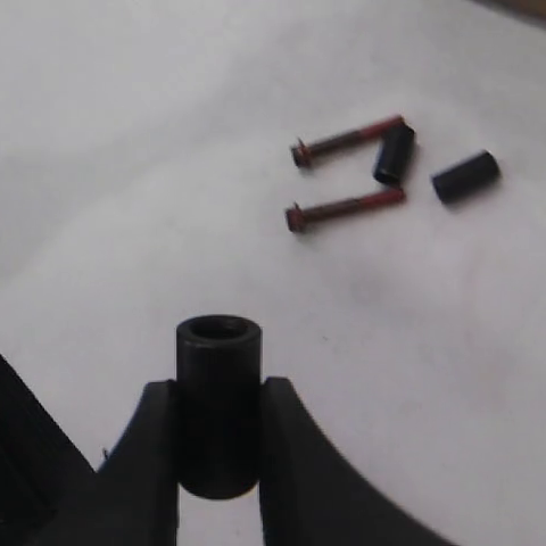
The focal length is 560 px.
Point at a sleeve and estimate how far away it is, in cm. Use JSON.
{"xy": [218, 352], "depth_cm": 10.6}
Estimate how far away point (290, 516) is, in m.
0.079
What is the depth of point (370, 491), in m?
0.078
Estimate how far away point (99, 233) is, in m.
0.440
